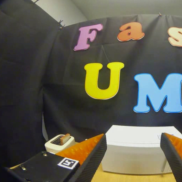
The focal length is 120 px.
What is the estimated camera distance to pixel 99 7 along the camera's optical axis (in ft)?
5.790

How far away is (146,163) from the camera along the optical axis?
0.363m

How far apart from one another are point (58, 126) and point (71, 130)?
13.9cm

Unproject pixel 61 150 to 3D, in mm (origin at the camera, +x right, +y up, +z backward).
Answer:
(-185, -334, -511)

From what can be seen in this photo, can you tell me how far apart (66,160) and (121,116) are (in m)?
0.720

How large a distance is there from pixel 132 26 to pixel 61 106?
3.281ft

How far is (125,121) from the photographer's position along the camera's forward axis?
0.736 meters

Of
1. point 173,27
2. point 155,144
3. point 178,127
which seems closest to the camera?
point 155,144

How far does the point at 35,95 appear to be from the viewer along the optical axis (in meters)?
0.971

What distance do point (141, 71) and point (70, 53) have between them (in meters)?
0.676

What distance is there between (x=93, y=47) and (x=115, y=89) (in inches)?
18.52

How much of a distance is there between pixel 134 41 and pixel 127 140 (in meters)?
0.796

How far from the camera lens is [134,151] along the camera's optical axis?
0.388 m

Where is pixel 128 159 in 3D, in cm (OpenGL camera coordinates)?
(12.8, -34.3, -39.9)

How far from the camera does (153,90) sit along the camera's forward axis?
656 millimetres

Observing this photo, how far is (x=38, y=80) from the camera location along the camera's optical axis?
3.283ft

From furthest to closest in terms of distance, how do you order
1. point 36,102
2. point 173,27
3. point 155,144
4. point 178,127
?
1. point 36,102
2. point 173,27
3. point 178,127
4. point 155,144

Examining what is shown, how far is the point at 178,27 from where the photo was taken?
0.628m

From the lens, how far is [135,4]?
145.5 cm

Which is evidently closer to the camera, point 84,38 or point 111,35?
point 111,35

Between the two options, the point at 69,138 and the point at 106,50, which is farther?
the point at 106,50

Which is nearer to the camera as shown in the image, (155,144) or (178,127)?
(155,144)

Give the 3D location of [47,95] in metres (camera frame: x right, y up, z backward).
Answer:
(-0.417, -0.051, -1.030)
